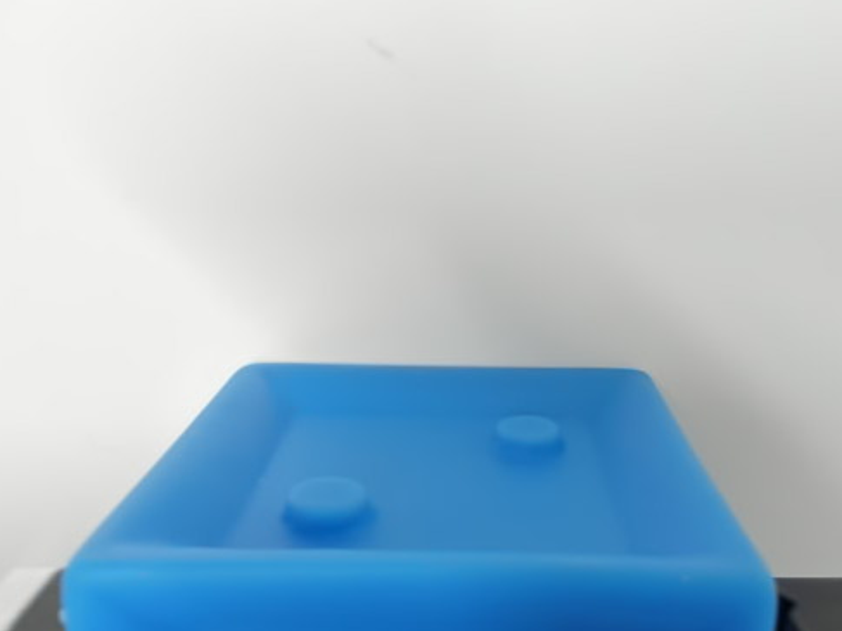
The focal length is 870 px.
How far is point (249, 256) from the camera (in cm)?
10.9
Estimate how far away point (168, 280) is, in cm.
11.0
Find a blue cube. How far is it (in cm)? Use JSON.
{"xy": [382, 573], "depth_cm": 6.9}
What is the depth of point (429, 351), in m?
0.11
